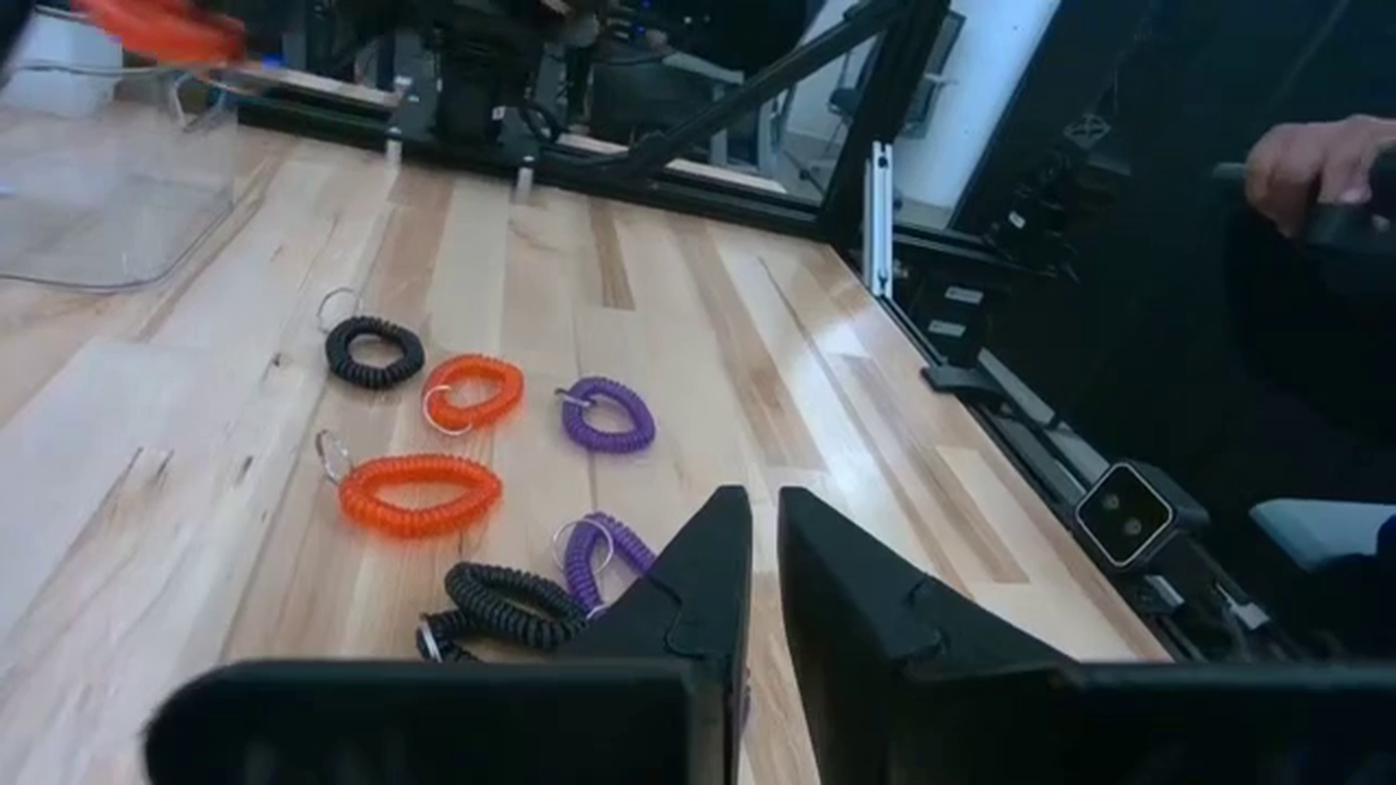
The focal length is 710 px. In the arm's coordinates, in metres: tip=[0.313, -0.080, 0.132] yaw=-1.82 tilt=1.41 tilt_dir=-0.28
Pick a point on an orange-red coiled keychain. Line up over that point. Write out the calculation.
Orange-red coiled keychain: at (408, 469)
Spot straight below the gripper: below the picture
Offset right in the picture ≈ -0.107 m
Offset up in the picture ≈ 0.151 m
Picture right, in the arm's axes = (cos(yaw), sin(yaw)) = (cos(-1.82), sin(-1.82)) = (-0.247, -0.969)
Picture up, in the arm's axes = (-sin(yaw), cos(yaw)) = (0.969, -0.247)
Move = offset right × picture right + offset up × picture up = -0.107 × (-0.247, -0.969) + 0.151 × (0.969, -0.247) = (0.173, 0.066) m
New position = tip + move = (0.313, -0.080) + (0.173, 0.066) = (0.486, -0.014) m
Distance to move = √(0.173² + 0.066²) = 0.185 m
Lined up before moving (within 0.02 m)? 0.185 ≥ 0.02, so no
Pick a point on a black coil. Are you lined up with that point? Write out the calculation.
Black coil: at (371, 378)
Spot straight below the gripper: below the picture
Offset right in the picture ≈ -0.144 m
Offset up in the picture ≈ 0.207 m
Picture right, in the arm's axes = (cos(yaw), sin(yaw)) = (cos(-1.82), sin(-1.82)) = (-0.247, -0.969)
Picture up, in the arm's axes = (-sin(yaw), cos(yaw)) = (0.969, -0.247)
Move = offset right × picture right + offset up × picture up = -0.144 × (-0.247, -0.969) + 0.207 × (0.969, -0.247) = (0.236, 0.088) m
New position = tip + move = (0.313, -0.080) + (0.236, 0.088) = (0.549, 0.008) m
Distance to move = √(0.236² + 0.088²) = 0.252 m
Lined up (within 0.02 m)? 0.252 ≥ 0.02, so no
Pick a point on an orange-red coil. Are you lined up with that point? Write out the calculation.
Orange-red coil: at (472, 367)
Spot straight below the gripper: below the picture
Offset right in the picture ≈ -0.106 m
Offset up in the picture ≈ 0.238 m
Picture right, in the arm's axes = (cos(yaw), sin(yaw)) = (cos(-1.82), sin(-1.82)) = (-0.247, -0.969)
Picture up, in the arm's axes = (-sin(yaw), cos(yaw)) = (0.969, -0.247)
Move = offset right × picture right + offset up × picture up = -0.106 × (-0.247, -0.969) + 0.238 × (0.969, -0.247) = (0.257, 0.044) m
New position = tip + move = (0.313, -0.080) + (0.257, 0.044) = (0.570, -0.036) m
Distance to move = √(0.257² + 0.044²) = 0.261 m
Lined up (within 0.02 m)? 0.261 ≥ 0.02, so no
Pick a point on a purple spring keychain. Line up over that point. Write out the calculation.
Purple spring keychain: at (594, 389)
Spot straight below the gripper: below the picture
Offset right in the picture ≈ -0.043 m
Offset up in the picture ≈ 0.242 m
Picture right, in the arm's axes = (cos(yaw), sin(yaw)) = (cos(-1.82), sin(-1.82)) = (-0.247, -0.969)
Picture up, in the arm's axes = (-sin(yaw), cos(yaw)) = (0.969, -0.247)
Move = offset right × picture right + offset up × picture up = -0.043 × (-0.247, -0.969) + 0.242 × (0.969, -0.247) = (0.245, -0.018) m
New position = tip + move = (0.313, -0.080) + (0.245, -0.018) = (0.558, -0.098) m
Distance to move = √(0.245² + (-0.018)²) = 0.246 m
Lined up before moving (within 0.02 m)? 0.246 ≥ 0.02, so no
